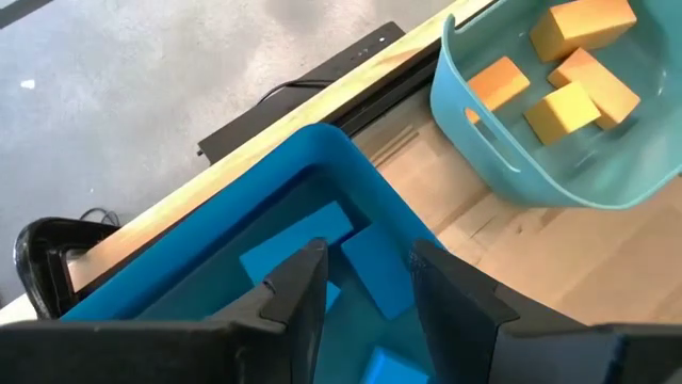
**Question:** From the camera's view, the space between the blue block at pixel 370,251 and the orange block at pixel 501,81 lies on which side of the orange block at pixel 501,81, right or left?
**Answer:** left

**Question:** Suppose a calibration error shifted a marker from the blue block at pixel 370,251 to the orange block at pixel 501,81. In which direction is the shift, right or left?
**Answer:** right

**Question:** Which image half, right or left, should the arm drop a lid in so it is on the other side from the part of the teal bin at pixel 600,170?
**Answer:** left

